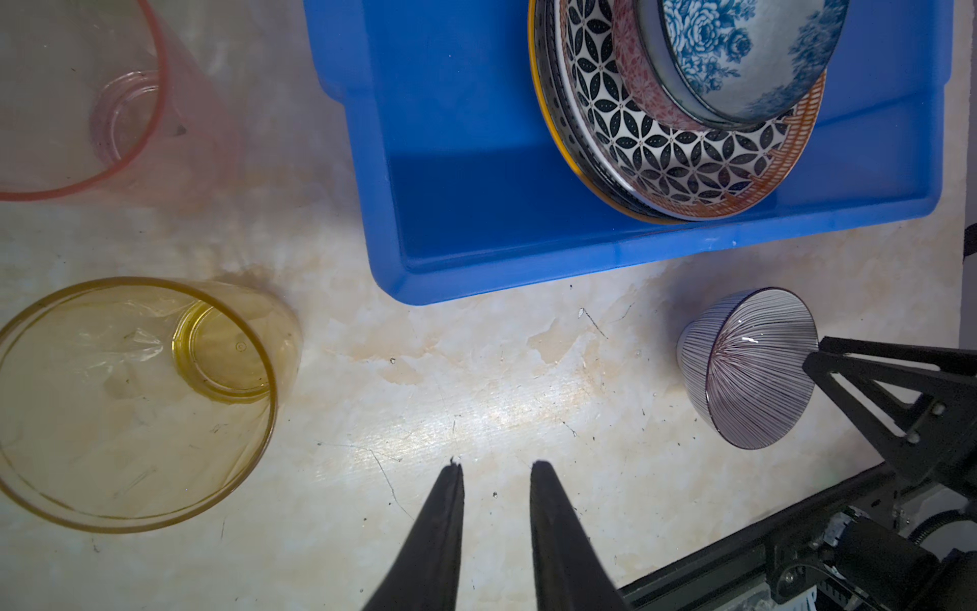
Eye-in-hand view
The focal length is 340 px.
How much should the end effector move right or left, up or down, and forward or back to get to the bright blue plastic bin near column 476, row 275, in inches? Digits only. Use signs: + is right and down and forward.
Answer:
-0.2, -1.2, 2.6
